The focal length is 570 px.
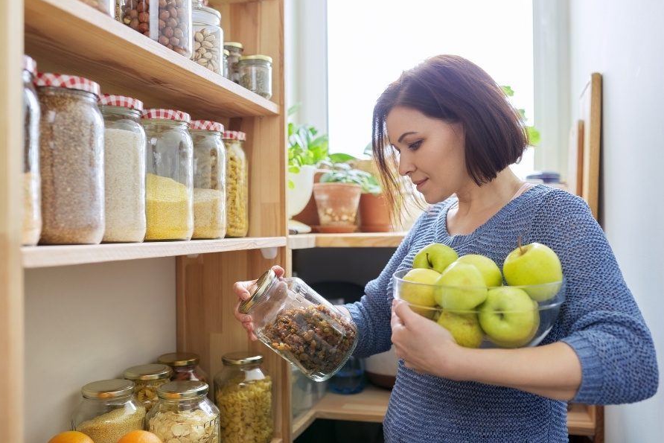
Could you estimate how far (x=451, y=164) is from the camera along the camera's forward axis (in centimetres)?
102

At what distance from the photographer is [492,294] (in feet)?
2.37

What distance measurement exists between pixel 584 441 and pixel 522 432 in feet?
2.71

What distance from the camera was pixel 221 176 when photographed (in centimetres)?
103

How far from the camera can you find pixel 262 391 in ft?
3.86

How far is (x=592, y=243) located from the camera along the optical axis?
83 cm

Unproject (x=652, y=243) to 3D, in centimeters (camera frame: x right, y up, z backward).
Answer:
(54, -4, -97)

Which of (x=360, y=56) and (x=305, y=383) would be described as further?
(x=360, y=56)

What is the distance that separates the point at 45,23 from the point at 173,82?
28cm

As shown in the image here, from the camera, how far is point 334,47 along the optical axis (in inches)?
87.8

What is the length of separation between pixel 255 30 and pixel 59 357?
29.9 inches

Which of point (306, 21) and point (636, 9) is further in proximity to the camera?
point (306, 21)

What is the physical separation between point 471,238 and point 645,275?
0.33 meters

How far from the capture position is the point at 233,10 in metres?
1.25

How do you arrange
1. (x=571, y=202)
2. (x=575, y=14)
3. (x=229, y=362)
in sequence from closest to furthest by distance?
(x=571, y=202)
(x=229, y=362)
(x=575, y=14)

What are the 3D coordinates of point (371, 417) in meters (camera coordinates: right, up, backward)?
(0.10, -0.52, -1.51)

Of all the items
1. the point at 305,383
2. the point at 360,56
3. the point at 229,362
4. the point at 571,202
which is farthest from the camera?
the point at 360,56

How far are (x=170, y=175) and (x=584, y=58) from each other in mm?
1299

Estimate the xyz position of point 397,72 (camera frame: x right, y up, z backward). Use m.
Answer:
(0.25, 0.57, -2.18)

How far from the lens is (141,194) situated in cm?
81

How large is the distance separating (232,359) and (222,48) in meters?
0.61

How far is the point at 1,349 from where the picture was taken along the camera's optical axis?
22.2 inches

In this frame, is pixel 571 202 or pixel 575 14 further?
pixel 575 14
